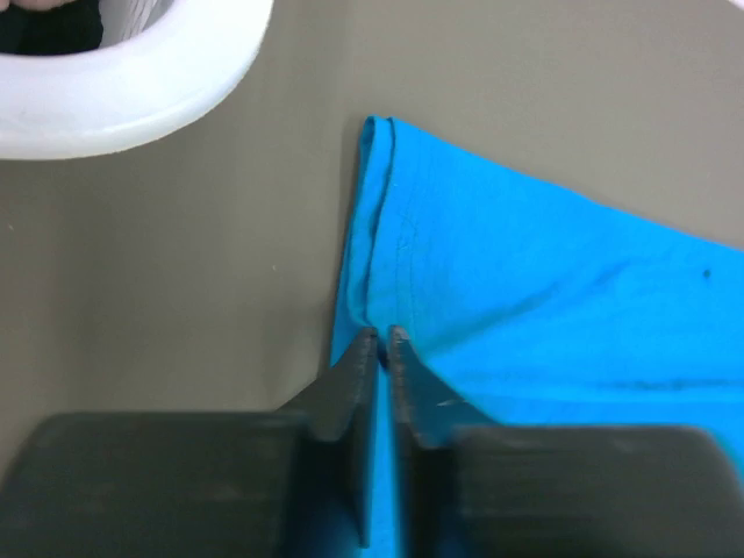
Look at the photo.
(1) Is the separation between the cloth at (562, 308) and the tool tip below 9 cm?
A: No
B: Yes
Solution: A
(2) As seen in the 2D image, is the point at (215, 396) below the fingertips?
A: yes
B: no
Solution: A
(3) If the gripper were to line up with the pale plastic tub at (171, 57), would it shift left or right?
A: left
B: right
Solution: A
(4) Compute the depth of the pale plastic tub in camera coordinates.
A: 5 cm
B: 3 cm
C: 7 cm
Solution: C
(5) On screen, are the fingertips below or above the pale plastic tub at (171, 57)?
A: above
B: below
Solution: B
